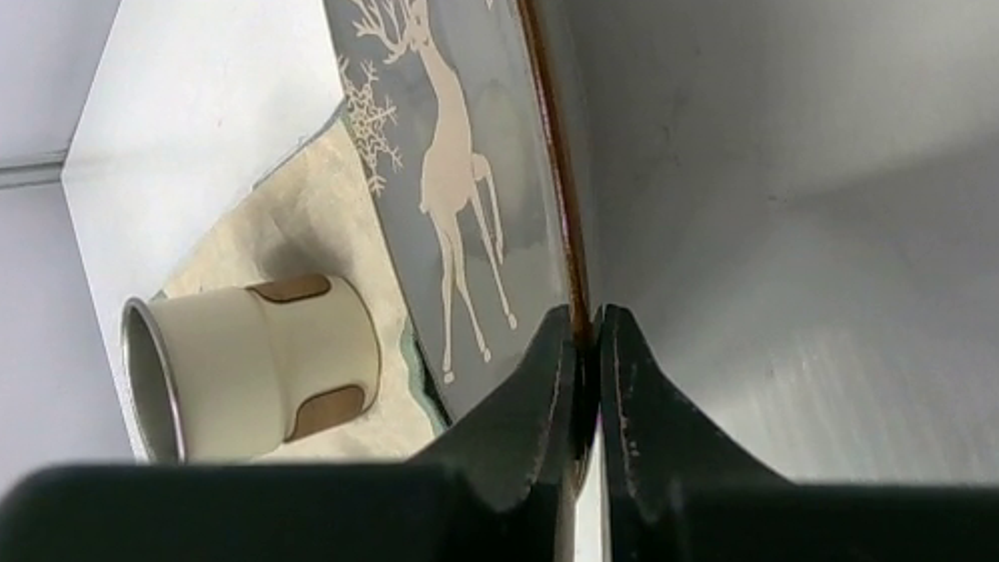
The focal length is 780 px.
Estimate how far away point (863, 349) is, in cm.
16.2
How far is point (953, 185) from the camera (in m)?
0.142
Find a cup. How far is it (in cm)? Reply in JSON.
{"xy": [259, 367], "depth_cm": 29.5}
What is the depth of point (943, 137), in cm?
14.2
